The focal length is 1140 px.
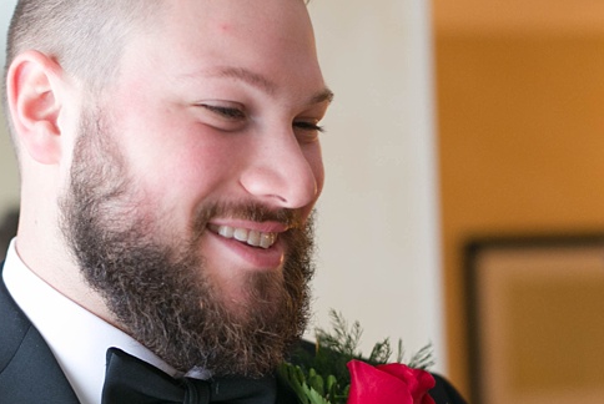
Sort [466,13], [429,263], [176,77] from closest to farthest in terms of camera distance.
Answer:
[176,77] → [429,263] → [466,13]

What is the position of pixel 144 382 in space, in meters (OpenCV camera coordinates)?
(-0.16, 0.18, 1.15)

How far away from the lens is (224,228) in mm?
1234

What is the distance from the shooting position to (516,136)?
17.8 ft

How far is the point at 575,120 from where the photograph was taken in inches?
216

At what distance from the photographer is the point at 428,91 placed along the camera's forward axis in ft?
8.66

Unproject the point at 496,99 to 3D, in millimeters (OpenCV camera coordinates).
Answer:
(918, -485, 5416)

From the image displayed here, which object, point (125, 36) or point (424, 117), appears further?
point (424, 117)

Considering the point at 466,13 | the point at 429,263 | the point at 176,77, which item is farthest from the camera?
the point at 466,13

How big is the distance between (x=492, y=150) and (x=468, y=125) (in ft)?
0.54

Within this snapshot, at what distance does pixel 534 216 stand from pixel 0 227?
10.9ft

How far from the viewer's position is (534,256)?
538cm

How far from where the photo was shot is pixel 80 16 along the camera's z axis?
4.28 feet

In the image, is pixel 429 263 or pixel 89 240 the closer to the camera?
pixel 89 240

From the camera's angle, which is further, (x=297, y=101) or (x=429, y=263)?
(x=429, y=263)

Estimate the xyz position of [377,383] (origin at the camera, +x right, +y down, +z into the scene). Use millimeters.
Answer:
(79, 189, 1174)

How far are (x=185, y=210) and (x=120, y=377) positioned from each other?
193 millimetres

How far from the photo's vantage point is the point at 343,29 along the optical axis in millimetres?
2648

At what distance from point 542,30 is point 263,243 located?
443cm

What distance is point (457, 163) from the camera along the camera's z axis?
17.6 feet

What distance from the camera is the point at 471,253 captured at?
17.5ft

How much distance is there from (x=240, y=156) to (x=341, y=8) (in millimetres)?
1493

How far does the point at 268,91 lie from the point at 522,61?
441 centimetres
